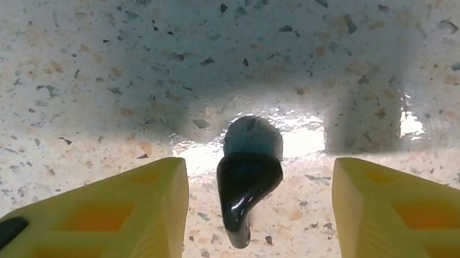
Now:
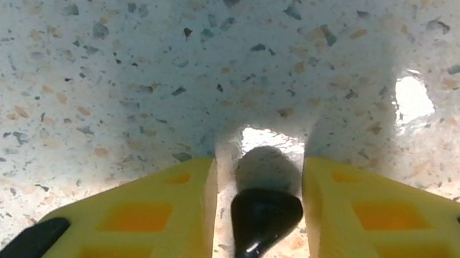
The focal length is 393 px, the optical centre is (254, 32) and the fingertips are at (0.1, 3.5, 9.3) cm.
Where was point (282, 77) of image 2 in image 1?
[303, 58]
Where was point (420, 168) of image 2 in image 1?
[416, 154]
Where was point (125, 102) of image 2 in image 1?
[156, 67]
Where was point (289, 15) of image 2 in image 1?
[317, 2]
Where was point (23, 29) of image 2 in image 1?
out of view
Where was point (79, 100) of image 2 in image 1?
[113, 61]
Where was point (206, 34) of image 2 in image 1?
[240, 11]
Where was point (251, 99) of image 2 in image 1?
[273, 75]
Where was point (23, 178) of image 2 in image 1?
[49, 130]
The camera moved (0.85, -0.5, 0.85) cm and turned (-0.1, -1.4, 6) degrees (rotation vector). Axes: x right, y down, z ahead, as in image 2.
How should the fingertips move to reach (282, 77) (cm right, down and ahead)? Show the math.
Match in image 1: (303, 58)
Lens distortion: small
Corrected for the turn = (303, 58) rotated by (0.1, 1.4, -6) degrees = (315, 52)
Shift in x = 315 − 282 = 33 px
Pixels from centre = 315 − 254 = 61 px
Depth = (focal length × move right − pixels from centre × move ahead) ÷ shift = (393 × 0.85 − 61 × 0.85) ÷ 33 = (334.05 − 51.85) ÷ 33 = 282.2 ÷ 33 = 8.6 cm
Right of the camera = (x − centre x) × depth ÷ focal length = (282 − 254) × 8.6 ÷ 393 = 0.6 cm
Down from the camera = (y − centre y) × depth ÷ focal length = (77 − 32) × 8.6 ÷ 393 = 1.0 cm
Offset = (right, down, depth) − fingertips = (0.6, 1.0, 8.6) − (0.1, 3.5, 9.3) = (0.5, -2.5, -0.7) cm
Between the fingers? no
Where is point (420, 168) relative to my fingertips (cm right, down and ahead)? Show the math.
Match in image 1: (416, 154)
Lens distortion: small
Corrected for the turn = (416, 154) rotated by (0.1, 1.4, -6) degrees = (439, 136)
Shift in y = 136 − 168 = -32 px
Pixels from centre = 136 − 32 = 104 px
Depth = (focal length × move down − pixels from centre × move ahead) ÷ shift = (393 × (-0.5) − 104 × 0.85) ÷ (-32) = (-196.5 − 88.4) ÷ (-32) = -284.9 ÷ (-32) = 8.9 cm
Right of the camera = (x − centre x) × depth ÷ focal length = (420 − 254) × 8.9 ÷ 393 = 3.8 cm
Down from the camera = (y − centre y) × depth ÷ focal length = (168 − 32) × 8.9 ÷ 393 = 3.1 cm
Offset = (right, down, depth) − fingertips = (3.8, 3.1, 8.9) − (0.1, 3.5, 9.3) = (3.7, -0.4, -0.4) cm
Between the fingers? maybe
